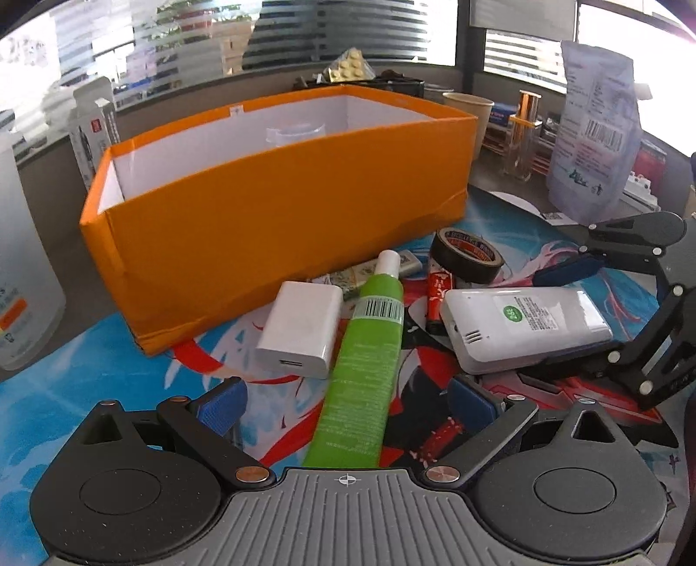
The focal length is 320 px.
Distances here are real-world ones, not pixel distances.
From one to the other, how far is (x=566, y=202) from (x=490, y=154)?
0.178 metres

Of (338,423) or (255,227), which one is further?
(255,227)

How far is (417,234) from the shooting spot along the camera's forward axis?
0.257 metres

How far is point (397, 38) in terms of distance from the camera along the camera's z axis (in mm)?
434

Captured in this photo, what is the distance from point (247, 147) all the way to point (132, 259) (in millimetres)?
229

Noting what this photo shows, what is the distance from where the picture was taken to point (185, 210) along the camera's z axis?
14.2 cm

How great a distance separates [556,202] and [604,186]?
0.243ft

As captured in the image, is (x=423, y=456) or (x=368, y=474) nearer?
(x=368, y=474)

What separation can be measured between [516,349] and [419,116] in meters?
0.234

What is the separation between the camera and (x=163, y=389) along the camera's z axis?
6.59 inches

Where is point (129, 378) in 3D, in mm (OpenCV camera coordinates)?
(-142, 50, 171)

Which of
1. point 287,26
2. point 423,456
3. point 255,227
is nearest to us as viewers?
point 423,456

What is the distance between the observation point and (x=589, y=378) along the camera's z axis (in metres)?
0.165

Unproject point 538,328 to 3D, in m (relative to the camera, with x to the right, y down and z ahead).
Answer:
(0.111, 0.016, 0.167)

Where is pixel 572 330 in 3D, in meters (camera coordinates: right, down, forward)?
(0.139, 0.019, 0.168)

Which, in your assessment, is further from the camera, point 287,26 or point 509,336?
point 287,26

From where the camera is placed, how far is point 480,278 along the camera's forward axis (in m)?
0.214

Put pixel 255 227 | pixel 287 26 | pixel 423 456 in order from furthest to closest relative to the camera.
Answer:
pixel 287 26 > pixel 255 227 > pixel 423 456

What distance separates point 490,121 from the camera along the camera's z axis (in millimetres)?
459

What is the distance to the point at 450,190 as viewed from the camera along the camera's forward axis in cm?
25.0

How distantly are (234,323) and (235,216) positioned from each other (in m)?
0.075

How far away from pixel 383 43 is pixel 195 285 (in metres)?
0.529

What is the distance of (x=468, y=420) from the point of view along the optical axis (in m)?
0.112
